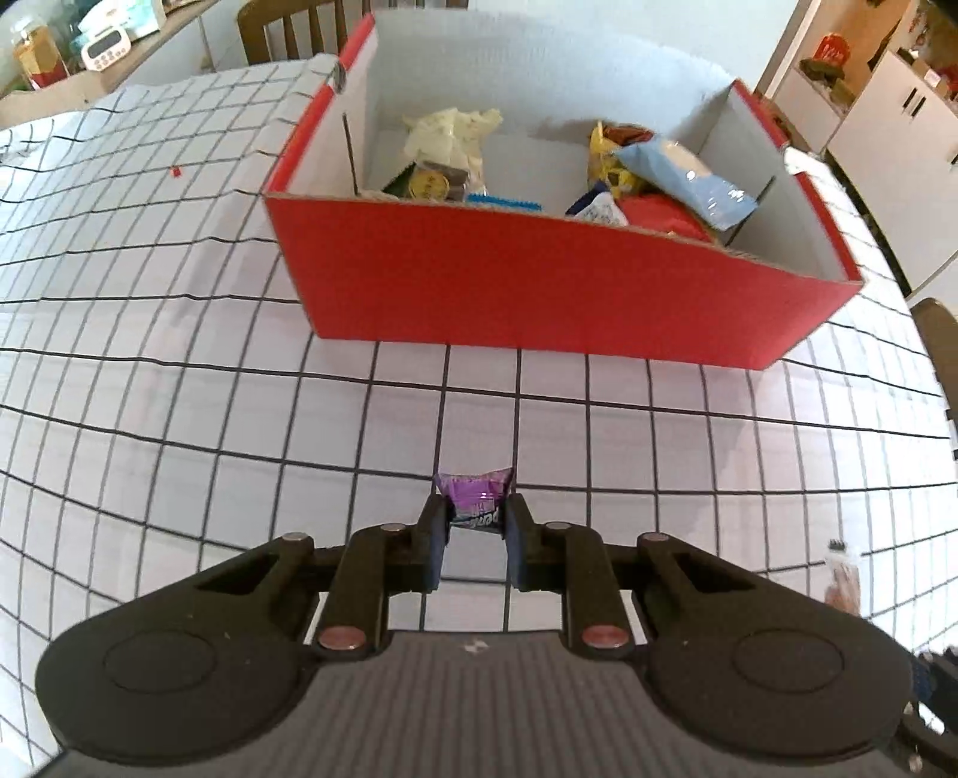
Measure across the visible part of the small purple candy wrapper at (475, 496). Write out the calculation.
Real size ≈ 1.8 cm
Edge pixels: (474, 476), (478, 529)
Size in pixels = √((478 - 474)² + (529 - 476)²) = 53 px
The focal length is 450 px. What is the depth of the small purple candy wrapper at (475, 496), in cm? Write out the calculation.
Depth = focal length × real size / size in pixels = 450 × 1.8 / 53 = 15.3 cm
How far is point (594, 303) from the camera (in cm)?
19.3
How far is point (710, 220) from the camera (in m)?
0.202
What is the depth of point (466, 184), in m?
0.213
